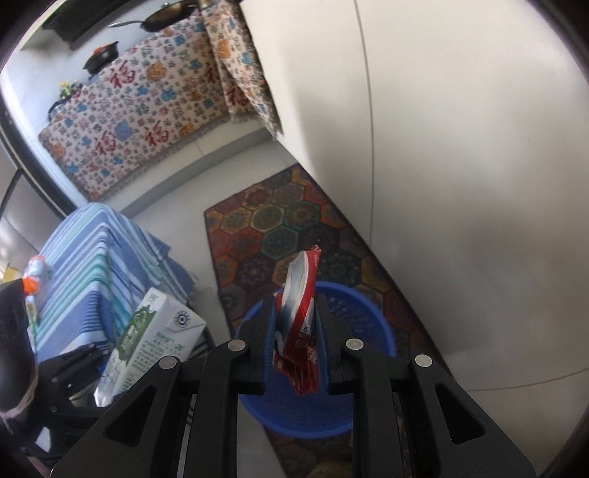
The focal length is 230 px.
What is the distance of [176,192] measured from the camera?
1.109 metres

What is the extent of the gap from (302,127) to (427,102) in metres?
0.452

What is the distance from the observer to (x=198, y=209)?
96.6 cm

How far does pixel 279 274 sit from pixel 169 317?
541 mm

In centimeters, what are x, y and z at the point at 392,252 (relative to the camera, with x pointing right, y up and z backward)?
(20.3, -1.6, -43.6)

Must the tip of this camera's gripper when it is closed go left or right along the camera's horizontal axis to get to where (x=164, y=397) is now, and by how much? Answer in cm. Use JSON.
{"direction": "left", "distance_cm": 4.4}

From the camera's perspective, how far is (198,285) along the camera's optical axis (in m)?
0.727

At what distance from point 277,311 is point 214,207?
90.4 centimetres

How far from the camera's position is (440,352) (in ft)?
1.215

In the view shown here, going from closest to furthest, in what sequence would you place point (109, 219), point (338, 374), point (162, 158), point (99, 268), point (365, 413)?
point (365, 413) < point (338, 374) < point (99, 268) < point (109, 219) < point (162, 158)

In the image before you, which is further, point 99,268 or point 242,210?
point 242,210

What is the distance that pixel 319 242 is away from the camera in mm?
710

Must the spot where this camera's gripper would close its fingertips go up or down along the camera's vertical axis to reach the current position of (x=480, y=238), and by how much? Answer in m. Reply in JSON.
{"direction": "up", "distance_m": 0.043}

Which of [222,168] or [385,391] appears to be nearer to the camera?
[385,391]

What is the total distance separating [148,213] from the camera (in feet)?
3.561

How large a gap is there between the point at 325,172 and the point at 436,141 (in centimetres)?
42.7

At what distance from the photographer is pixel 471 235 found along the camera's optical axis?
20.0 centimetres

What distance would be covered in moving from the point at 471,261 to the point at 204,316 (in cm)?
69.6

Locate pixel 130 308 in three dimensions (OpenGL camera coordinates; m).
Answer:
(-0.271, -0.106, -0.300)

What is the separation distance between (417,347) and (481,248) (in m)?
0.376

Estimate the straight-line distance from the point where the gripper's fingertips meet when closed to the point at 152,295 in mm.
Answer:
117

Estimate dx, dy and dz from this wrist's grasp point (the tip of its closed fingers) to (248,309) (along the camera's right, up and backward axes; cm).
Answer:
(-13.0, -15.2, -50.8)

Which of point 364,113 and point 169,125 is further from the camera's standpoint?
point 169,125

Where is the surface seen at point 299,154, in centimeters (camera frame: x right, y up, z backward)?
(2.5, 31.2, -74.3)

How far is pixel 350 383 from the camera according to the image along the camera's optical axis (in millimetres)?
71

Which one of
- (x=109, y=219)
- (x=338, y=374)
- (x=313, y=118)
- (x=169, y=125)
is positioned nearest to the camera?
(x=338, y=374)

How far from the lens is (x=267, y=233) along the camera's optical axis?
2.561 feet
